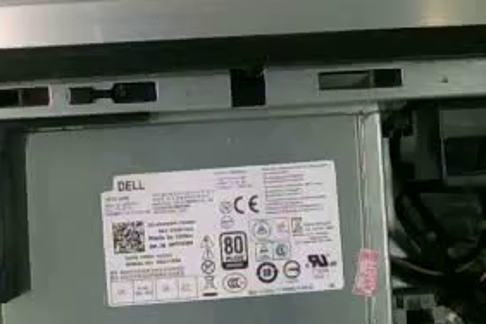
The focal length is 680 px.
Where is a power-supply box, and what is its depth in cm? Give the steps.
Location: (195, 255)
Opposite edges: (26, 246), (385, 223)
Size in the image = √((385 - 26)² + (246 - 223)²) = 360 px
Actual size ≈ 11.7 cm
Depth = focal length · actual size / size in the image = 680 · 11.7 / 360 = 22.1 cm
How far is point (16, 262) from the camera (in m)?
0.22
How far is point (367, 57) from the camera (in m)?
0.21
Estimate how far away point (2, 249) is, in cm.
21.2
